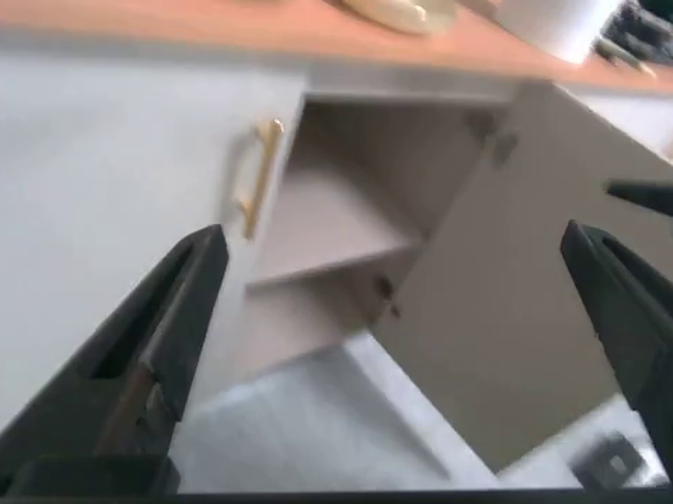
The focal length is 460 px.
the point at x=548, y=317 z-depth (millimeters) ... 686
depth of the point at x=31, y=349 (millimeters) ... 451
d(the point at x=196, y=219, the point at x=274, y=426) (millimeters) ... 587
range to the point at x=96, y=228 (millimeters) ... 391
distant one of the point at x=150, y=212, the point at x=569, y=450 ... point at x=569, y=450
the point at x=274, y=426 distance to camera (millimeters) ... 902
